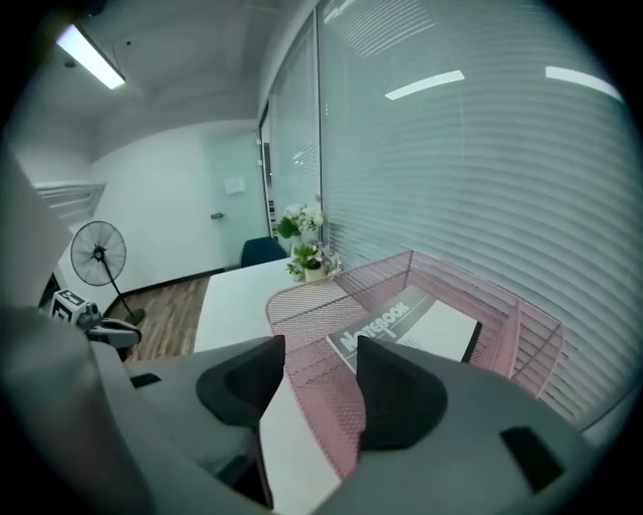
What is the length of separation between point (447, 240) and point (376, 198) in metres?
0.230

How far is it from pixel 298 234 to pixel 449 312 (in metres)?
0.645

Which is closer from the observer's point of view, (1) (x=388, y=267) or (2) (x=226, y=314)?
(1) (x=388, y=267)

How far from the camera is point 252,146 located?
6.628 ft

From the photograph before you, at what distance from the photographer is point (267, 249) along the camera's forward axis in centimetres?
140.7

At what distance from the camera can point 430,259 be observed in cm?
28.8

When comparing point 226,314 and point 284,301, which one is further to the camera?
point 226,314

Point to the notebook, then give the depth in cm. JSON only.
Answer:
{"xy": [414, 320], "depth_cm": 18.7}

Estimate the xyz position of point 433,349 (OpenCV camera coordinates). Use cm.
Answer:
(13.7, 11.2, 14.4)

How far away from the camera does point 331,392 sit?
0.819 feet

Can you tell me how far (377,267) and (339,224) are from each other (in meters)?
0.382

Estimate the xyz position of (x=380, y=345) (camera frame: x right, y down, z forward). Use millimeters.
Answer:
(32, 48, 74)

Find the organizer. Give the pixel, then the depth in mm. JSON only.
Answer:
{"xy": [313, 297], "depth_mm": 220}

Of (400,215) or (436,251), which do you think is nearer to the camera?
(436,251)

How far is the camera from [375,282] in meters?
0.273

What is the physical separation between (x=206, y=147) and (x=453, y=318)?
3118 millimetres

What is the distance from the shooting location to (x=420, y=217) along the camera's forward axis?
12.22 inches

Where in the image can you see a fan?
[97, 253]

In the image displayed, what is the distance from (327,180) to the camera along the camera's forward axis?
616mm

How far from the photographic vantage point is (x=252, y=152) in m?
2.061
